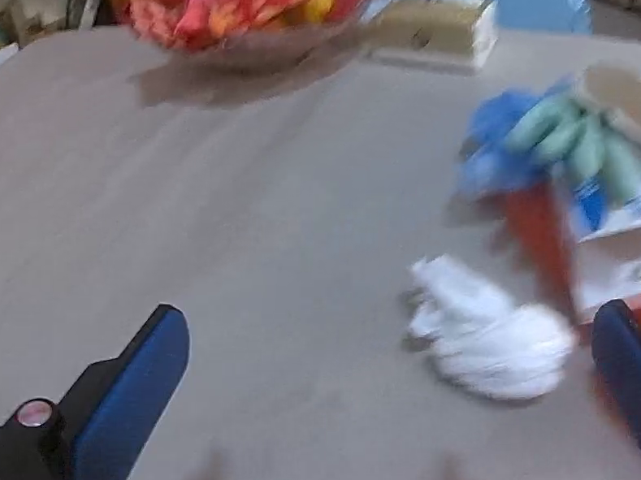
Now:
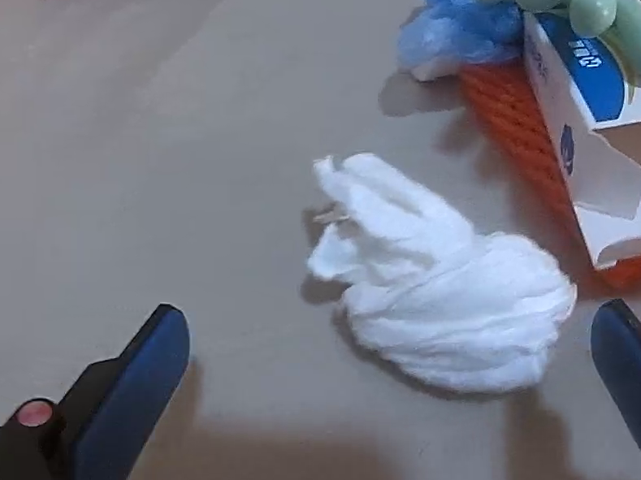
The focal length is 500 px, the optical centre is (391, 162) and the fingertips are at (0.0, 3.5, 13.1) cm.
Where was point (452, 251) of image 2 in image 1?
[501, 315]
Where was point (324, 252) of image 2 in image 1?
[420, 320]
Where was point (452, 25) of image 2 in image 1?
[495, 162]
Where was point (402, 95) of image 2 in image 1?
[461, 210]
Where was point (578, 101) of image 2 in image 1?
[574, 222]
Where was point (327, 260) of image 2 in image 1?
[422, 325]
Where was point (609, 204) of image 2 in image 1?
[597, 283]
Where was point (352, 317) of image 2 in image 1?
[437, 358]
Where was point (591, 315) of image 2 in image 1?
[591, 354]
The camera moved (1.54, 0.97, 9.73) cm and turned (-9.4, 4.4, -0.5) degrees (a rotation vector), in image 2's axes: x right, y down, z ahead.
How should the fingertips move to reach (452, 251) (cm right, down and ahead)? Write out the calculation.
Same point in image 1: (501, 315)
Lens distortion: too large to triangulate
Depth by eye: about 13.2 cm
Right of the camera = (x - centre x) * depth / focal length = (452 - 391) * 13.2 / 500 = 1.6 cm
Down from the camera = (y - centre y) * depth / focal length = (251 - 162) * 13.2 / 500 = 2.3 cm
Offset = (right, down, depth) - fingertips = (1.6, 2.3, 13.2) - (0.0, 3.5, 13.1) = (1.6, -1.2, 0.1) cm
Between the fingers? maybe
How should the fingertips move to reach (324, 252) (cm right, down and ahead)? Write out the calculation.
Same point in image 1: (420, 320)
Lens distortion: small
Corrected for the turn = (420, 320) rotated by (9.4, -4.4, 0.5) degrees = (380, 233)
Disparity in x = 380 - 324 = 56 px
Pixels from centre = 380 - 391 = -11 px
Depth = (focal length * move right - pixels from centre * move ahead) / disparity = (500 * 1.54 - (-11) * 9.73) / 56 = (770 - (-107.03)) / 56 = 877.03 / 56 = 15.7 cm
Right of the camera = (x - centre x) * depth / focal length = (324 - 391) * 15.7 / 500 = -2.1 cm
Down from the camera = (y - centre y) * depth / focal length = (252 - 162) * 15.7 / 500 = 2.8 cm
Offset = (right, down, depth) - fingertips = (-2.1, 2.8, 15.7) - (0.0, 3.5, 13.1) = (-2.1, -0.7, 2.6) cm
Between the fingers? no
